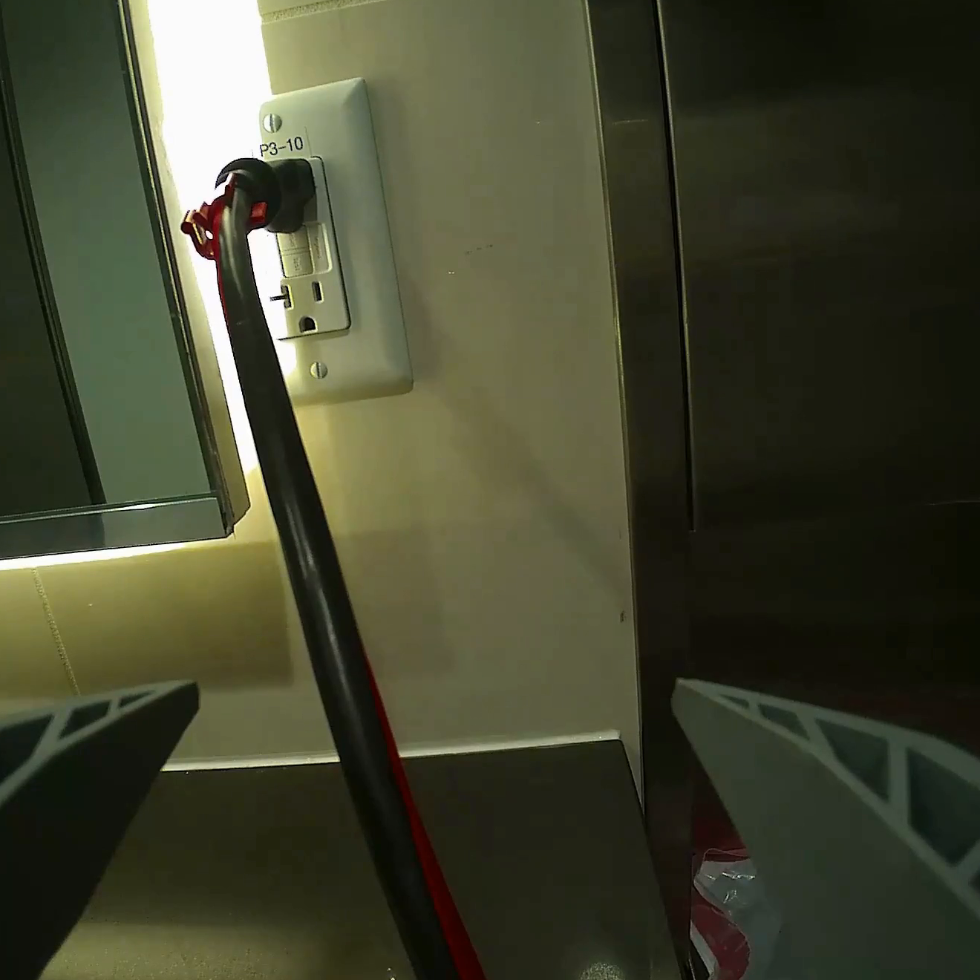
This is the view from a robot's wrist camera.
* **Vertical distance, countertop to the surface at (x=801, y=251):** 22cm
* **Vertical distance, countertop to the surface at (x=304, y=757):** 0cm
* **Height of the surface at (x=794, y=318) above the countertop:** 19cm
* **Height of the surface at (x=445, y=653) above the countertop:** 6cm
